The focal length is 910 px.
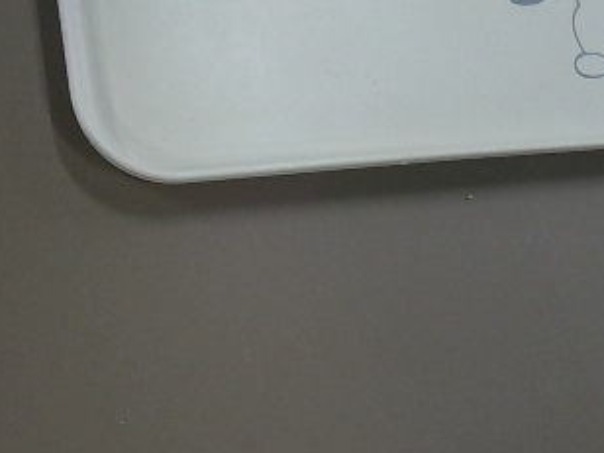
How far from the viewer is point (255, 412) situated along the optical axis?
0.31m

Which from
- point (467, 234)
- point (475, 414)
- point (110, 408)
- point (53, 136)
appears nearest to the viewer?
point (110, 408)

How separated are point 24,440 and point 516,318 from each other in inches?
7.44

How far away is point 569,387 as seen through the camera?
14.05 inches

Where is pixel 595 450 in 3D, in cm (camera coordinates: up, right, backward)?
(-8.6, 11.2, -35.2)

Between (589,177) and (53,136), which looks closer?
(53,136)

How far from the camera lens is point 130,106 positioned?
330 mm

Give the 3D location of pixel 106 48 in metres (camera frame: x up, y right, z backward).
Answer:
(0.065, -0.072, -0.334)

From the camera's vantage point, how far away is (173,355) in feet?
1.02

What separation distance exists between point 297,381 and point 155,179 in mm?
87

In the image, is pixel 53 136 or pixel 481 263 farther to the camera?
pixel 481 263

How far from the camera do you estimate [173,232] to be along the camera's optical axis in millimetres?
323

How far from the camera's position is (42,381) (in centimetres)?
29.4

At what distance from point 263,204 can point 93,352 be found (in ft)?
0.27

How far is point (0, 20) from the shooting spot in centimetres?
32.5

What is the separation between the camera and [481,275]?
35.9 centimetres

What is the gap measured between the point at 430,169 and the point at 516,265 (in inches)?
2.02

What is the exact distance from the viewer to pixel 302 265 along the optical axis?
13.21 inches

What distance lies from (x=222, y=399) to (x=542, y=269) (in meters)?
0.14

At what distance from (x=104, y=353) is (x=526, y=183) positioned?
0.18 m

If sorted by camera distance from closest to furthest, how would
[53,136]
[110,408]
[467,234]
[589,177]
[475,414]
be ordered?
[110,408] < [53,136] < [475,414] < [467,234] < [589,177]

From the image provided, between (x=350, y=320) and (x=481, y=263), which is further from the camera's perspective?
(x=481, y=263)

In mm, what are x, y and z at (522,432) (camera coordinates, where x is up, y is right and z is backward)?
(-77, 83, -345)
